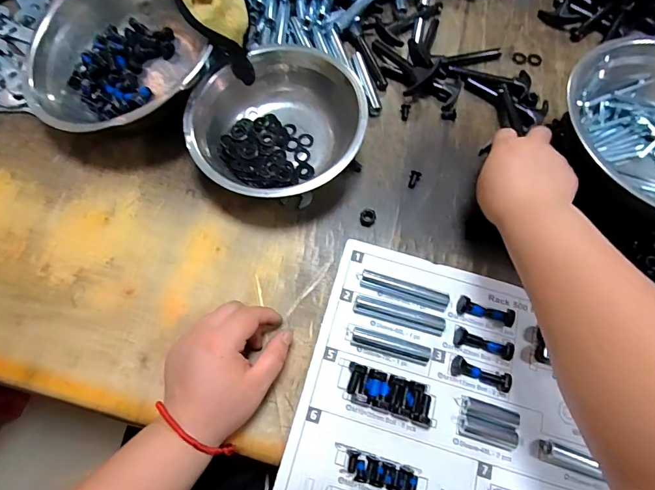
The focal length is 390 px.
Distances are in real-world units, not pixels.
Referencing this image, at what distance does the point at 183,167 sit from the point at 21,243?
0.597 ft

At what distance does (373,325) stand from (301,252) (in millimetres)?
106

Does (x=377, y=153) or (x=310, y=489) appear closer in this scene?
(x=310, y=489)

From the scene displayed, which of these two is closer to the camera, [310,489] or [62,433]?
[310,489]

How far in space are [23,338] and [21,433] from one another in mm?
897

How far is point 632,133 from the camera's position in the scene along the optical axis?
43.4 cm

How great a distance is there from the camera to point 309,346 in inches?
14.98

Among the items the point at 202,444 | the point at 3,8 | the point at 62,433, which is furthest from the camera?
the point at 62,433

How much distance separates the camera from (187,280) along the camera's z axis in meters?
0.40

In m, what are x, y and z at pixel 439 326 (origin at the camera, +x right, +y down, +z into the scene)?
(0.109, 0.079, 0.385)

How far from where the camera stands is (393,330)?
0.39m

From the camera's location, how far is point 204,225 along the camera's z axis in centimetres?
42.0

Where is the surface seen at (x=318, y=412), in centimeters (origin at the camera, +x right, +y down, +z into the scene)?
(-0.9, 15.2, 35.5)

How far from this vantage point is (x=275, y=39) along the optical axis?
1.595 ft

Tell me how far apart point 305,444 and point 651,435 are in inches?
9.63

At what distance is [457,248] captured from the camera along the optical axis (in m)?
0.42

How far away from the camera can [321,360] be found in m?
0.37

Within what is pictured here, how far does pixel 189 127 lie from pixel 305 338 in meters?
0.25

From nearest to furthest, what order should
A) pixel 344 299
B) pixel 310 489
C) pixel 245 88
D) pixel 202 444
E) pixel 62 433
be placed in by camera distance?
pixel 202 444 → pixel 310 489 → pixel 344 299 → pixel 245 88 → pixel 62 433

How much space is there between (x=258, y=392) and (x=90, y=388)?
0.16m

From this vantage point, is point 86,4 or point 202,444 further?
point 86,4

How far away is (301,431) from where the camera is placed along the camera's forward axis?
1.144ft

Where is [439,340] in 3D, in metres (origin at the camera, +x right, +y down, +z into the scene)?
(0.109, 0.092, 0.383)
